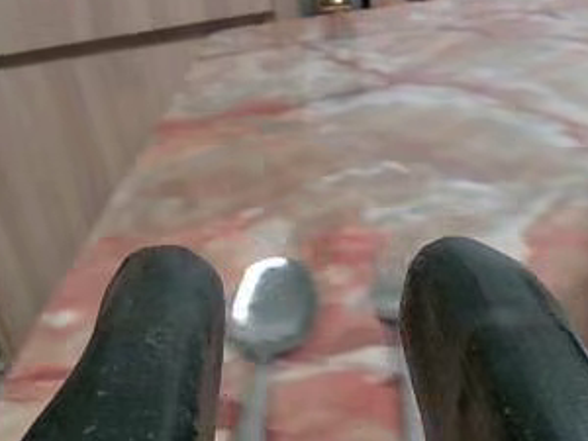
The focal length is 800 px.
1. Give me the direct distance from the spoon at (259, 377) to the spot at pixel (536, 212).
18.7 cm
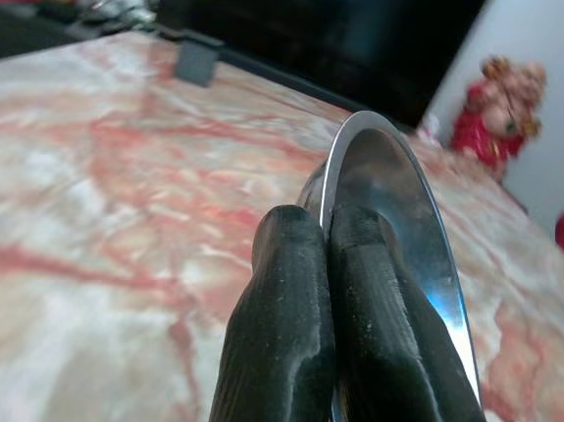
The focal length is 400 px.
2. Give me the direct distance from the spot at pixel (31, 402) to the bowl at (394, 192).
20.8 cm
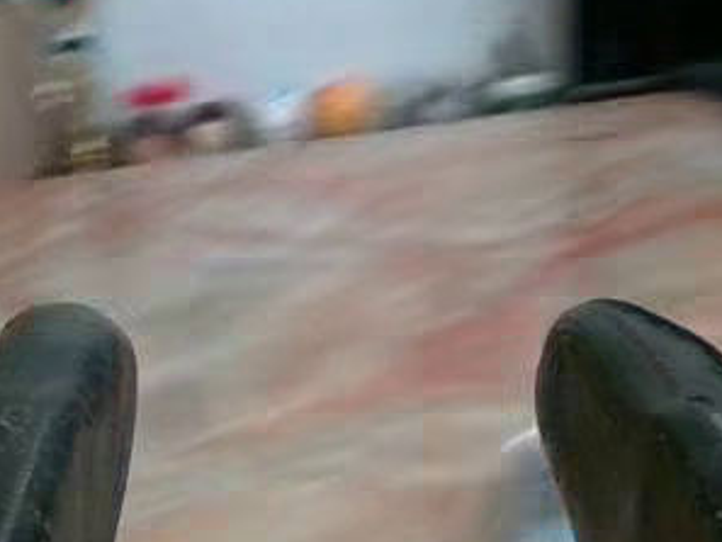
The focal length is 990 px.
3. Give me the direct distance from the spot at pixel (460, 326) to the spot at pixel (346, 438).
12.6 cm
